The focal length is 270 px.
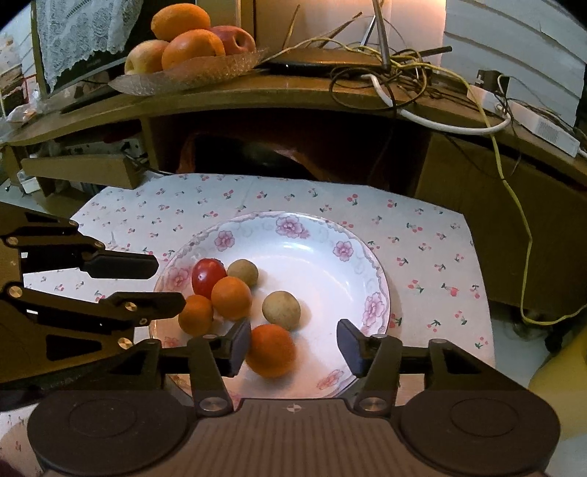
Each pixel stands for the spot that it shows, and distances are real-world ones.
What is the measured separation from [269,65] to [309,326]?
0.39 metres

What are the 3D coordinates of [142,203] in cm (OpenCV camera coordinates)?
(-22.0, -8.0, 34.4)

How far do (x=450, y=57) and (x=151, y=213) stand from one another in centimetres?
62.9

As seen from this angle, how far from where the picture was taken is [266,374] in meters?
0.17

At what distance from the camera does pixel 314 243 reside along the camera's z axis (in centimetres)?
24.8

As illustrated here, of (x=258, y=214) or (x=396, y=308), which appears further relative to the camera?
(x=258, y=214)

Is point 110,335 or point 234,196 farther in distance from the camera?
point 234,196

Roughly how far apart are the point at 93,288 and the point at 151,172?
0.785ft

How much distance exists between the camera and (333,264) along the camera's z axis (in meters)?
0.23

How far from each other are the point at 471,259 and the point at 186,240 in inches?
12.32

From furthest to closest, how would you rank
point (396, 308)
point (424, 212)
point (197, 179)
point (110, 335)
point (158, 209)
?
1. point (197, 179)
2. point (158, 209)
3. point (424, 212)
4. point (396, 308)
5. point (110, 335)

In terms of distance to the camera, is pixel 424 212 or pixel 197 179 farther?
pixel 197 179

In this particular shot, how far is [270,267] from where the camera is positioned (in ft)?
0.80

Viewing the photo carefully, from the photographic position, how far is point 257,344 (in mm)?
163

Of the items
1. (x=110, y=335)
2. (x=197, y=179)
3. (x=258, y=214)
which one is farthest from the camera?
(x=197, y=179)

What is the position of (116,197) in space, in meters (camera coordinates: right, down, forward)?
(-0.289, -0.100, 0.364)

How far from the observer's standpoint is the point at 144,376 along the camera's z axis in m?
0.06

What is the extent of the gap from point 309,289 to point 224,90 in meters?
0.25

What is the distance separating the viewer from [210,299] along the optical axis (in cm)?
19.8

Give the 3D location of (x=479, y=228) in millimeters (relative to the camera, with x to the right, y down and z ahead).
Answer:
(248, -40, 305)

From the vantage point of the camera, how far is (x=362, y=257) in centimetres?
21.7

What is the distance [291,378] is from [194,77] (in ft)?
1.11

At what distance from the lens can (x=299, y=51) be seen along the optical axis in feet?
1.25
